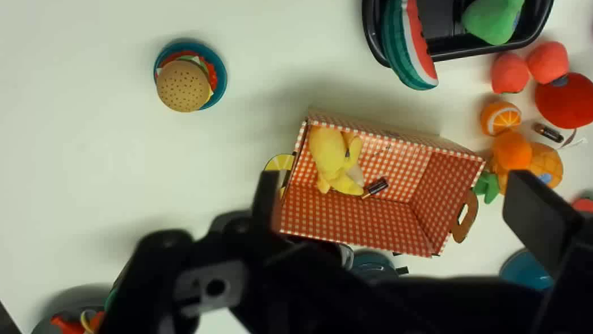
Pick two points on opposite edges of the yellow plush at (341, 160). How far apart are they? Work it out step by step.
Real size ≈ 6.3 cm
Edge pixels: (314, 160), (357, 160)
Size in pixels = 357 − 314 = 43 px
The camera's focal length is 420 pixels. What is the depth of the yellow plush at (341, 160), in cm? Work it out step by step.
Depth = focal length × real size ÷ size in pixels = 420 × 6.3 ÷ 43 = 61.5 cm
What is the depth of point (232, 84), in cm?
59.6
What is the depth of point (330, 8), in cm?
56.0
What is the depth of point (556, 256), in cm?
12.7
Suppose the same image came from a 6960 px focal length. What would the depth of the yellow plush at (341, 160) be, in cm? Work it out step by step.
Depth = focal length × real size ÷ size in pixels = 6960 × 6.3 ÷ 43 = 1019.7 cm
